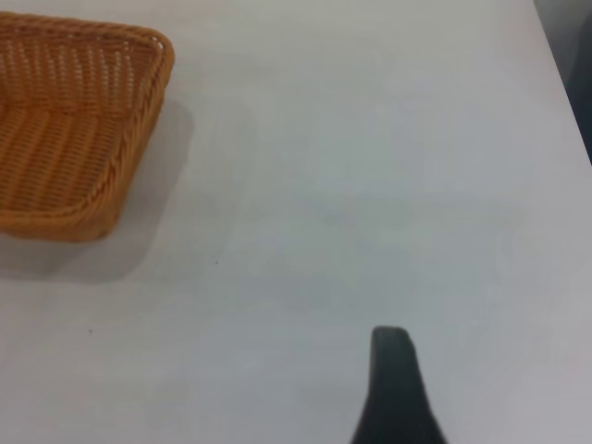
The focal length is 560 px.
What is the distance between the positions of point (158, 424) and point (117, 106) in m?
0.284

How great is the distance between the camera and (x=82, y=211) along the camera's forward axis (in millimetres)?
374

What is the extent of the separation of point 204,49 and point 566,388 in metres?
0.458

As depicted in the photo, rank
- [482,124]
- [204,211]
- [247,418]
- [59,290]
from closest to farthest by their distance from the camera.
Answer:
[247,418] < [59,290] < [204,211] < [482,124]

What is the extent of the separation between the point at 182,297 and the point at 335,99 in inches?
9.94

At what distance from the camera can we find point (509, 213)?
0.501m

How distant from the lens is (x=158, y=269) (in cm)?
46.1

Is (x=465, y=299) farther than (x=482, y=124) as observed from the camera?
No

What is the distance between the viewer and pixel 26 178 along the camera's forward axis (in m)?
0.484

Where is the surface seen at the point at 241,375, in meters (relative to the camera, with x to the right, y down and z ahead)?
(-0.037, 0.111, 0.419)

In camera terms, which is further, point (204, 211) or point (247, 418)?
point (204, 211)

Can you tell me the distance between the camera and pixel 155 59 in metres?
0.452

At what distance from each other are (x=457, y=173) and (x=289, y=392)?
10.01 inches

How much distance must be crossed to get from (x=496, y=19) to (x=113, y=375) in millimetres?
537

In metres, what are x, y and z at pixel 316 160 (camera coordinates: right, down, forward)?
(0.024, -0.061, 0.523)

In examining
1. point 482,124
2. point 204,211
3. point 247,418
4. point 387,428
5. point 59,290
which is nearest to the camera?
point 387,428

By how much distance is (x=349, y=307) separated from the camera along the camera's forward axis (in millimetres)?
450

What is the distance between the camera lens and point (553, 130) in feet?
1.807

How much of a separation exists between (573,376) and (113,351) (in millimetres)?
347

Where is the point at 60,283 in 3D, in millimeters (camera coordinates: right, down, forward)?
(-184, 46, 451)

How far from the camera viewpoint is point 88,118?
1.718ft

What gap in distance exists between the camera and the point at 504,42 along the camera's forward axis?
2.007ft
